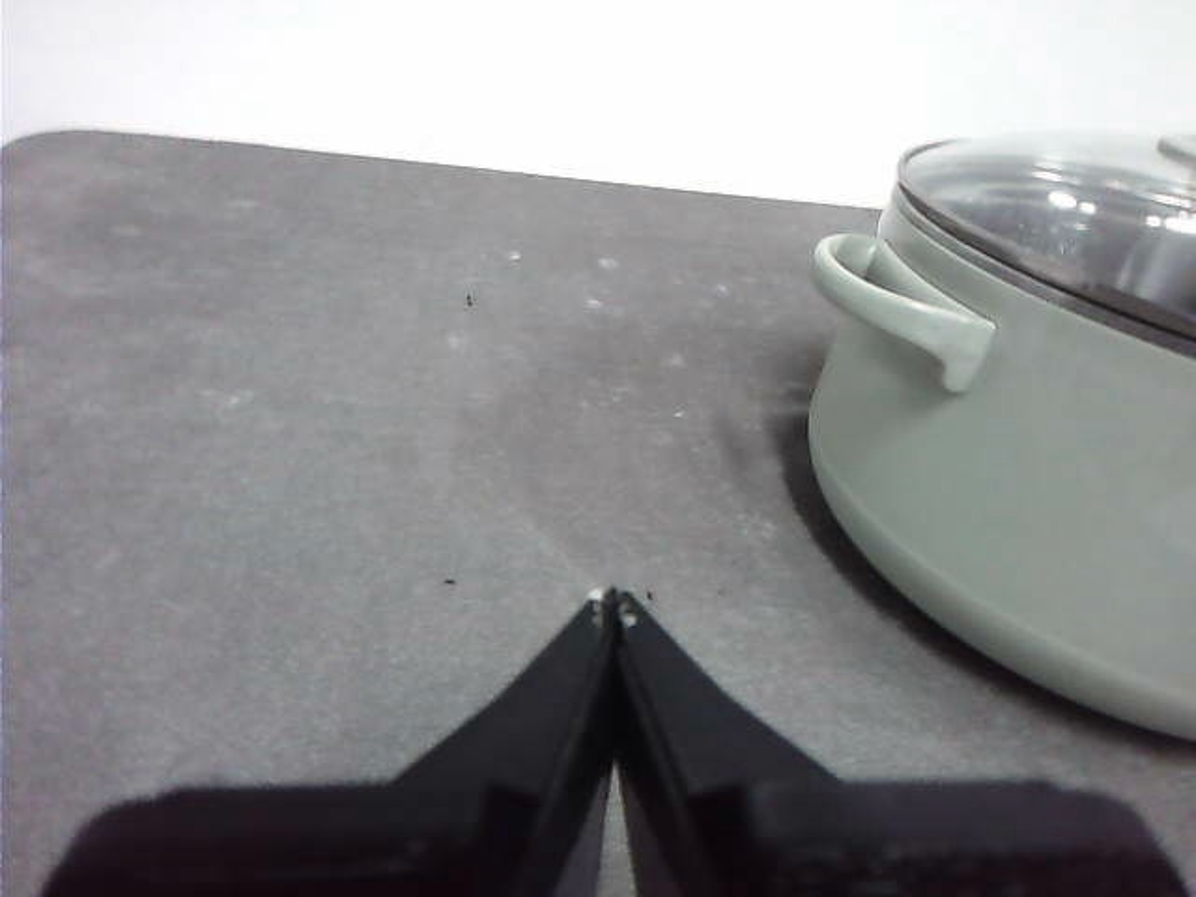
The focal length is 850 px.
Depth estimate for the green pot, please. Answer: ~10 inches
